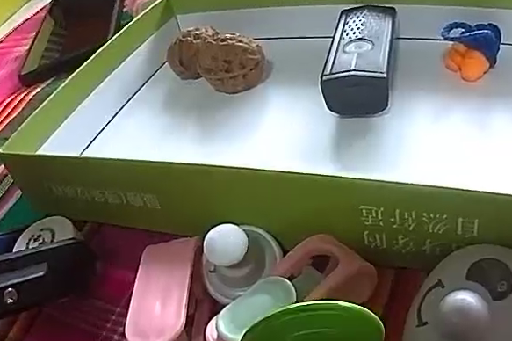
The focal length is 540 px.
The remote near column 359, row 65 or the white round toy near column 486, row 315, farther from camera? The remote.
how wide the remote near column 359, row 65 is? 28 mm.
